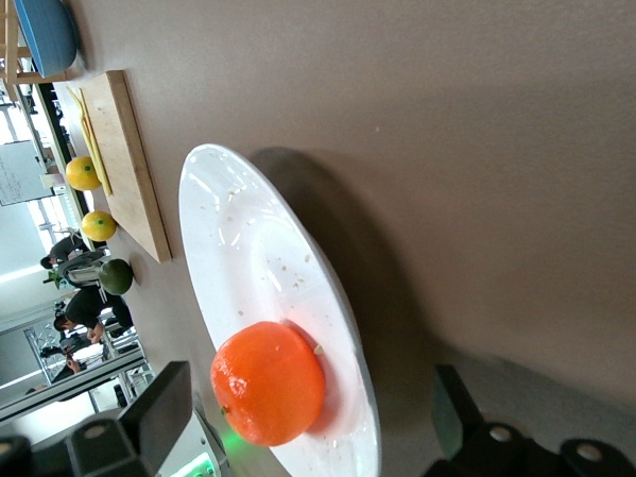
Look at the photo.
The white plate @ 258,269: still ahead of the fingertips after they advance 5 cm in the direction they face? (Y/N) Y.
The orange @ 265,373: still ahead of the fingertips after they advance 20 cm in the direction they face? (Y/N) N.
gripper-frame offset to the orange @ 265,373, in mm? 31 mm left, 30 mm down, 61 mm forward.
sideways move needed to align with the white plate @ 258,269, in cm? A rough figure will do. 4 cm left.
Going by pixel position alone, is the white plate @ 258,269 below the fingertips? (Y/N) N.
